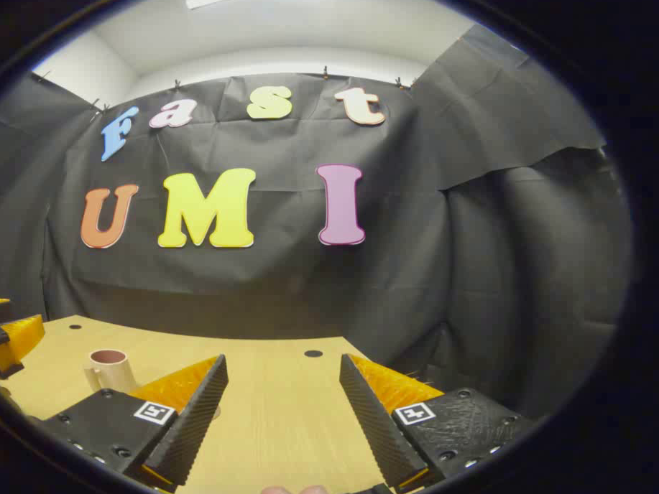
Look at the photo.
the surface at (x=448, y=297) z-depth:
76.1cm
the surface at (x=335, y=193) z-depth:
72.6cm
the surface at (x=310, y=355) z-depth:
56.9cm
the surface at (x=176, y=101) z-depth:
71.8cm
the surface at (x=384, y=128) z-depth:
82.4cm
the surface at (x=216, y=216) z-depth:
67.7cm
